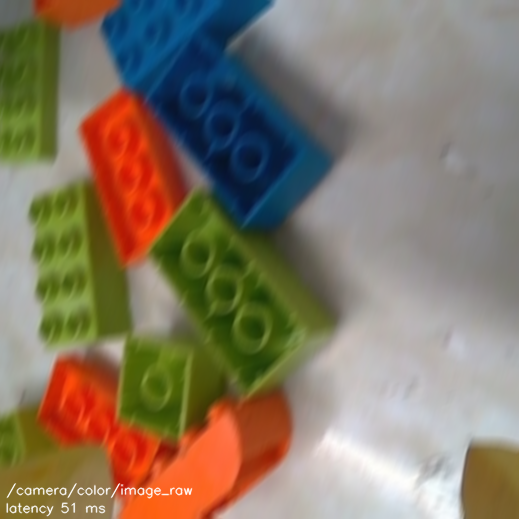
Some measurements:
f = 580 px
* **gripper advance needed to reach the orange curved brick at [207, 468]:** 62 millimeters.
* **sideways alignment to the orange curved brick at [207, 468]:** Left 24 millimeters.
